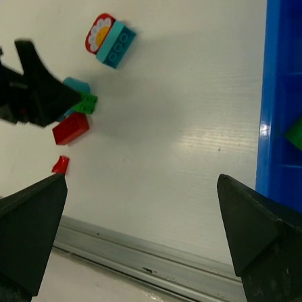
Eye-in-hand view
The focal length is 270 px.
Operator: Left of the end effector or right of it, where's the blue tray at <264, 121>?
Robot: From what I can see, right.
Operator: How far does the hand have to reach forward to get level with the blue tray at <264, 121>?
Robot: 8 cm along the approach axis.
